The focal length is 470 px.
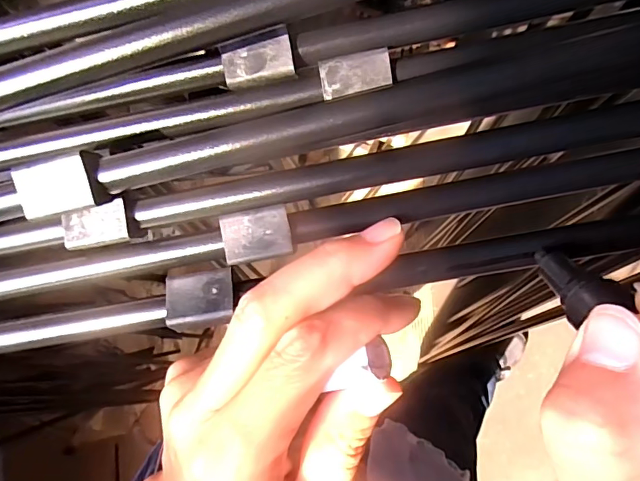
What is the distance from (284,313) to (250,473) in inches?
1.66

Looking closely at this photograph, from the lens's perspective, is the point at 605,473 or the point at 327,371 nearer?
the point at 605,473

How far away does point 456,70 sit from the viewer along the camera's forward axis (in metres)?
0.14

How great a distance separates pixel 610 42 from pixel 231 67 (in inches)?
4.00

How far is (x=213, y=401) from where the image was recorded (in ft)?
0.43

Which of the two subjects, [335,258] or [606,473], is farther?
[335,258]

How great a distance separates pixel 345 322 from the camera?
0.423 feet

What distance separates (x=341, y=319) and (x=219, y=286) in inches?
1.48

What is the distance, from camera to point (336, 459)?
0.14 m

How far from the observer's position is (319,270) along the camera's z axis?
128 mm

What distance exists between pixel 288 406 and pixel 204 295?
4.1cm

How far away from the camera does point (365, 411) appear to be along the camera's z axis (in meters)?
0.14

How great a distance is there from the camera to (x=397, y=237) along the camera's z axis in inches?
5.28

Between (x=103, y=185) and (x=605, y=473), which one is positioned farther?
(x=103, y=185)

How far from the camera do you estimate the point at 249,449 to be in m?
0.12

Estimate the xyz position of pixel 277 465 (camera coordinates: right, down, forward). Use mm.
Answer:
(-12, 61, 127)

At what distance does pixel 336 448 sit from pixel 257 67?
0.12 metres

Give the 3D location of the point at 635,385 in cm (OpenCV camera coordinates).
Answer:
(5.7, 2.6, 8.7)

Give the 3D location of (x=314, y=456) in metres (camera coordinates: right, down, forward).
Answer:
(-0.002, 0.064, 0.139)

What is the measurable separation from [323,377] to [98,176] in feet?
0.27

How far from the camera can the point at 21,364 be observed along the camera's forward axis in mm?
1155
